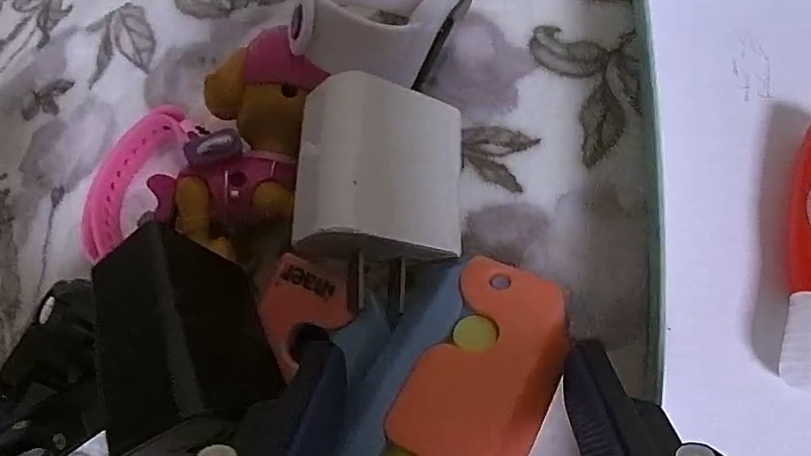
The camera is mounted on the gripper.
The distance from the camera to the tray is 6 inches.
The z-distance from the camera to the white charger at pixel (382, 154) is 5 inches.
